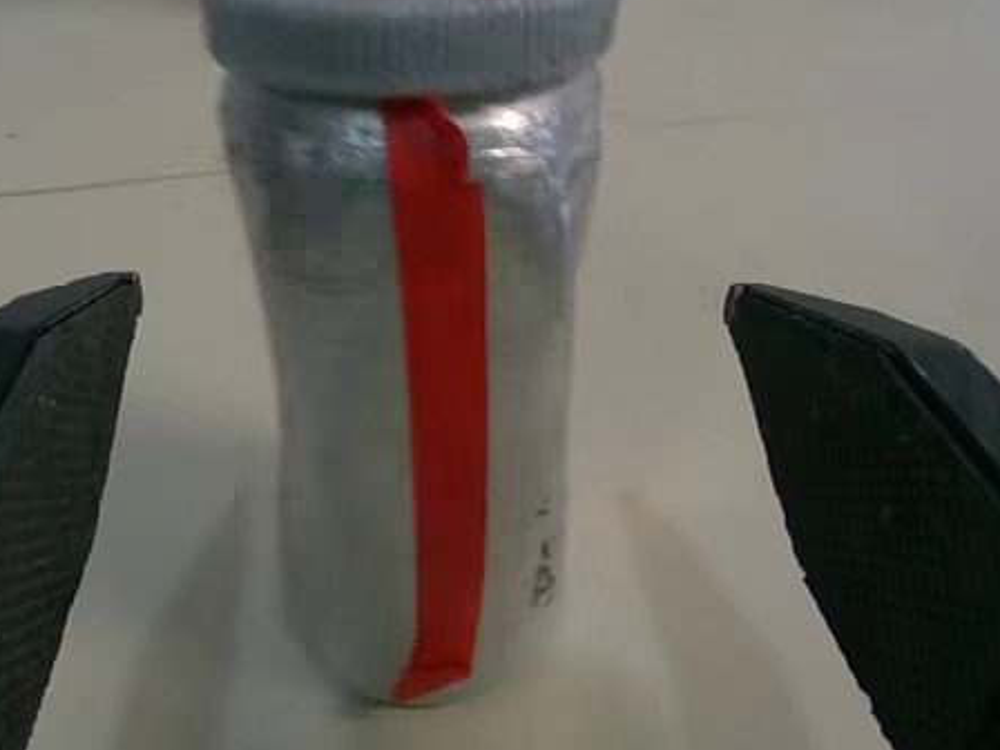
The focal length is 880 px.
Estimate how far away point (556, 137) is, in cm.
9.0
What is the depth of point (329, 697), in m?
0.130
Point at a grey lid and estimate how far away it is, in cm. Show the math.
Pixel: (291, 27)
Endpoints: (206, 16), (615, 8)
Size in pixels = √((615 − 206)² + (16 − 8)²) = 409 px
Physical size ≈ 4.2 cm
Depth = focal length × physical size ÷ size in pixels = 880 × 4.2 ÷ 409 = 9.0 cm
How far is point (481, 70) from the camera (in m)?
0.084
